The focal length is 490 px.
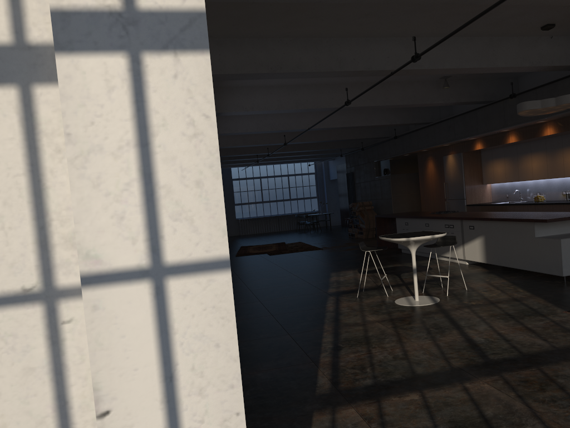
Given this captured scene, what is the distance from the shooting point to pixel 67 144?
4.31ft

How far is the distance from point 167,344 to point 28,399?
0.45 metres

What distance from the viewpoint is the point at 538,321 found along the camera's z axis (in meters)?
5.44

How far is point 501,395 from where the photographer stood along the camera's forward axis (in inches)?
144

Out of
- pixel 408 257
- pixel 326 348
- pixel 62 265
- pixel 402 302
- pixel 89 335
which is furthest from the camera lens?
pixel 408 257

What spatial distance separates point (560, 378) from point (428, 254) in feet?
24.5

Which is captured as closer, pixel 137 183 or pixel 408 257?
pixel 137 183

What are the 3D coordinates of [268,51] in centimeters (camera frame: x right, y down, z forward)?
(-56, -254, 723)

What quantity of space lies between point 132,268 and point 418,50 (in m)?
7.43

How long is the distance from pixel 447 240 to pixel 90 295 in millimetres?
6756

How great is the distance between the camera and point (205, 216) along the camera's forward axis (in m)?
1.41

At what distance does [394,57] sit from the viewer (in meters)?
7.72

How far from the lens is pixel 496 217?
8.56 metres

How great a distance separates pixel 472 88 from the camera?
447 inches

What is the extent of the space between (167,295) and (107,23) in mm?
757

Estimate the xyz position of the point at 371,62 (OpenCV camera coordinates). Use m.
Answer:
(1.01, -2.51, 7.63)

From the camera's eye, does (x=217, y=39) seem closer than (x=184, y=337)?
No

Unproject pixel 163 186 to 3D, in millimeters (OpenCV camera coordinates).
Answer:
(-398, -106, 1377)

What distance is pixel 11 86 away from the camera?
1.40 meters

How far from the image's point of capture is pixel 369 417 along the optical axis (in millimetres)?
3479

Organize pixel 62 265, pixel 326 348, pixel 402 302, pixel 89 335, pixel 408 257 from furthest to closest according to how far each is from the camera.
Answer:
pixel 408 257, pixel 402 302, pixel 326 348, pixel 62 265, pixel 89 335

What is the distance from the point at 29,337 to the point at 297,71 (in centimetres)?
651

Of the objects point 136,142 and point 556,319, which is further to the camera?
point 556,319
